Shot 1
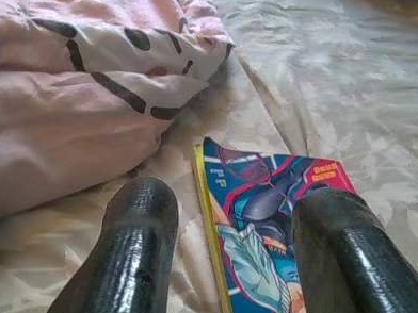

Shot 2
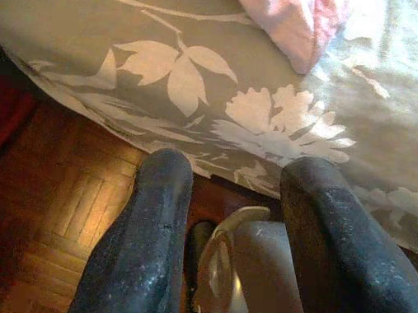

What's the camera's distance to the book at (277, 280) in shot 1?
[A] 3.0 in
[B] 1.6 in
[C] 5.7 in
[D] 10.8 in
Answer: [D] 10.8 in
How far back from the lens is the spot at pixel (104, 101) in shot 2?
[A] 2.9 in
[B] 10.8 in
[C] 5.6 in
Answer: [B] 10.8 in
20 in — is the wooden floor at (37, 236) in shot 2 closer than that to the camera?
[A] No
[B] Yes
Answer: [A] No
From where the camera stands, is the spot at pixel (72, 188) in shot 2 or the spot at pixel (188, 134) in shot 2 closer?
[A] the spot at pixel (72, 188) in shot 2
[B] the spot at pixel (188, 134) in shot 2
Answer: [B] the spot at pixel (188, 134) in shot 2
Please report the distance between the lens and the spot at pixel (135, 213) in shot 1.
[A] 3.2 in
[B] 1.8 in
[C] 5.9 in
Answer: [A] 3.2 in
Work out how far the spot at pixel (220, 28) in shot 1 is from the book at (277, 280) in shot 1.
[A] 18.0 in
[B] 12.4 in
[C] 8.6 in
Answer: [B] 12.4 in
